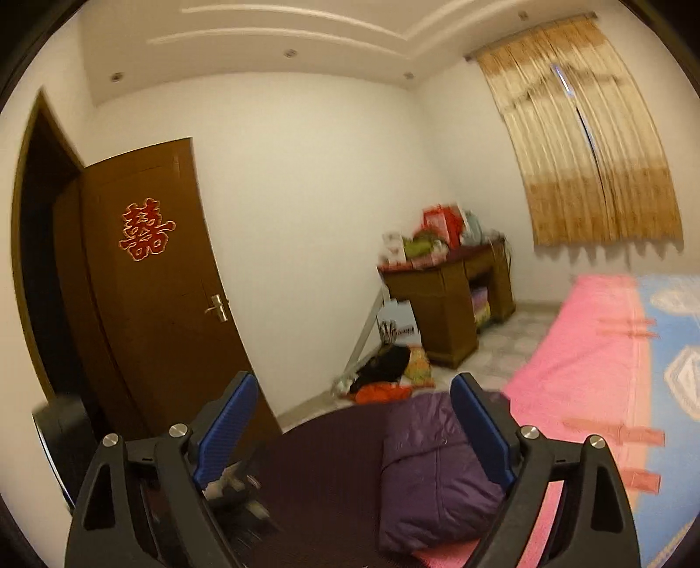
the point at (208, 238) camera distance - 50 in
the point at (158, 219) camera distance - 44 in
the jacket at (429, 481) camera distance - 13 in
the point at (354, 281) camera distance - 76 in
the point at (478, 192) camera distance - 88 in
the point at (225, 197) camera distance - 56 in
